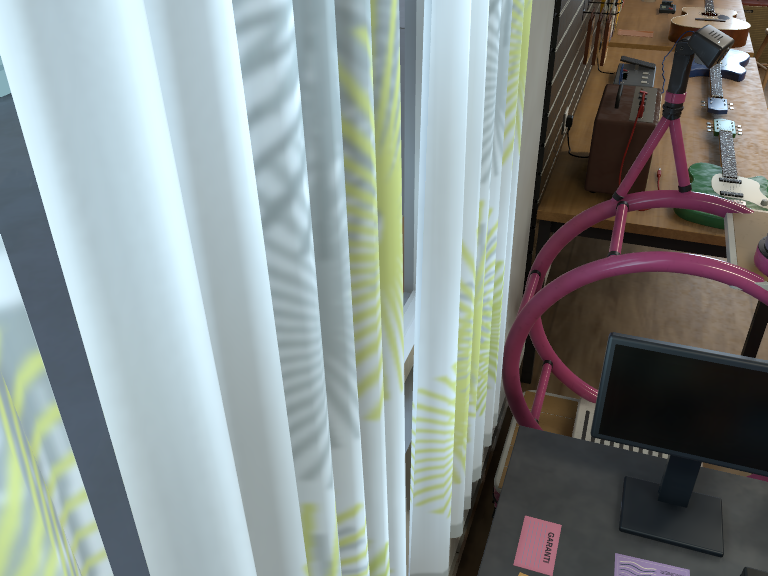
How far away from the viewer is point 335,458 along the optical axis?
583 mm

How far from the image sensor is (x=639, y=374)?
4.520 feet

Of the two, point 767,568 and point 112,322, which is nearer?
point 112,322

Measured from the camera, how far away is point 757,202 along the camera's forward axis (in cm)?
236.4

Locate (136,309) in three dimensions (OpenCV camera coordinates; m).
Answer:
(-0.102, 0.009, 0.301)

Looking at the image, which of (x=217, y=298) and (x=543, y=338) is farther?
(x=543, y=338)

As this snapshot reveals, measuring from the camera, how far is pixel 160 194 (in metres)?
0.279

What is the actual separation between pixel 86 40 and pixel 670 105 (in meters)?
1.815

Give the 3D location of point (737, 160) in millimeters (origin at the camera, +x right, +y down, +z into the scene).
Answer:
(1335, -482, 2750)

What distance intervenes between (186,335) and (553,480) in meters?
1.436

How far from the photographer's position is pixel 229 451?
0.369m

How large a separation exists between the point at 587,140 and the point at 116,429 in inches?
112.02

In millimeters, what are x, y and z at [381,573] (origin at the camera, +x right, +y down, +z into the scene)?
(-3, 292, 746)

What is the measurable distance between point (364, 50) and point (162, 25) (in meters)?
0.181

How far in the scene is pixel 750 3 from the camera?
5947 millimetres

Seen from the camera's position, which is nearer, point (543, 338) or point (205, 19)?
point (205, 19)

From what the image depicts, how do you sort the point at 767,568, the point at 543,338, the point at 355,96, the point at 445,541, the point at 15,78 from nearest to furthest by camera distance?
the point at 15,78, the point at 355,96, the point at 445,541, the point at 767,568, the point at 543,338

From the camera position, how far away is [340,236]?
47.3 centimetres

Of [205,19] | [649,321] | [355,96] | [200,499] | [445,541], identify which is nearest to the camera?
[205,19]

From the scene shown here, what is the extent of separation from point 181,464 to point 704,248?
2286mm

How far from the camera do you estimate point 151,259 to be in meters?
0.290

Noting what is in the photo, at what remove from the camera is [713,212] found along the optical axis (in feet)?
6.250

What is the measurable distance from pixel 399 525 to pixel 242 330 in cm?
46.1
